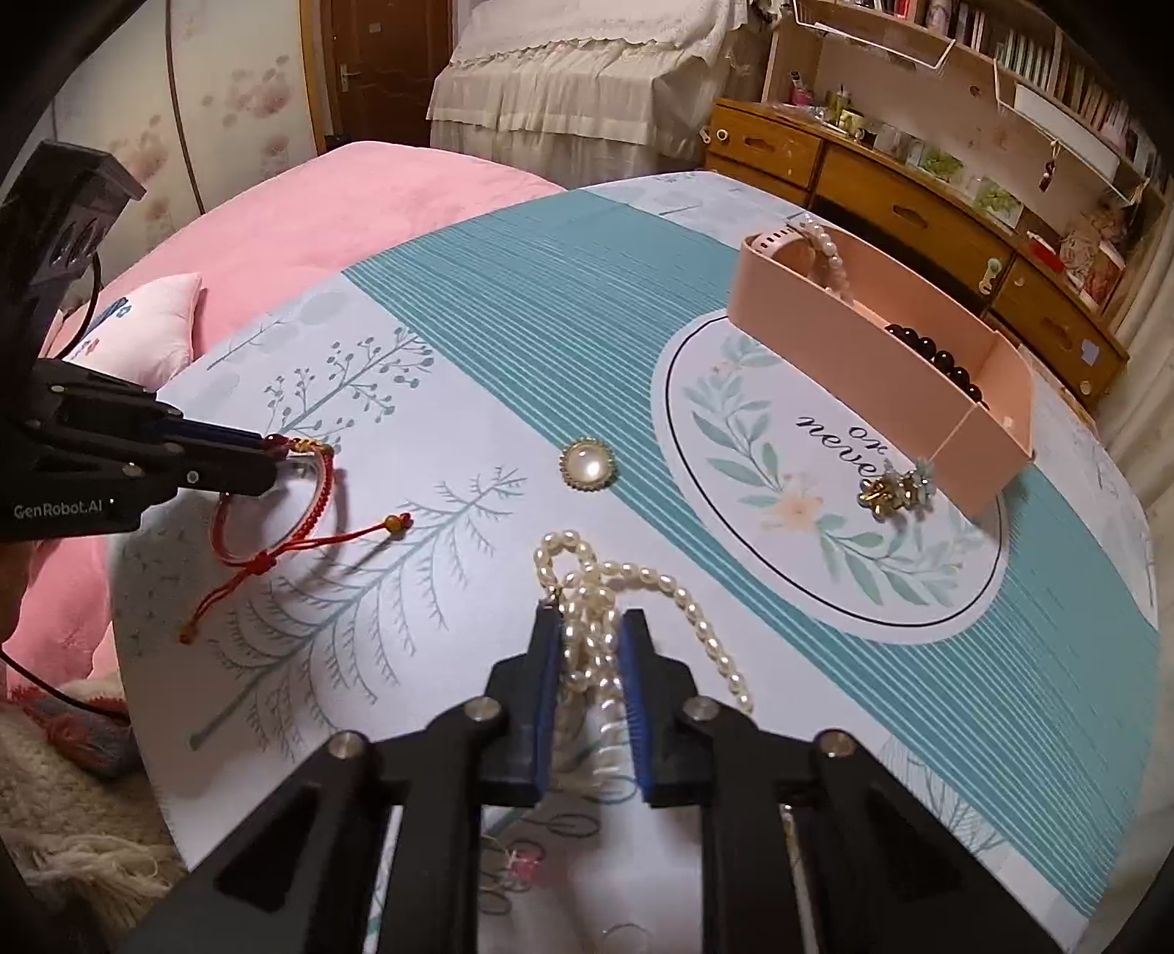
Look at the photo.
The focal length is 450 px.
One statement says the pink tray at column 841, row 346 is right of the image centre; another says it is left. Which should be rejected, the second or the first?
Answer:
the second
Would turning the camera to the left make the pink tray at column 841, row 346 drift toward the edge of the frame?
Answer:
yes
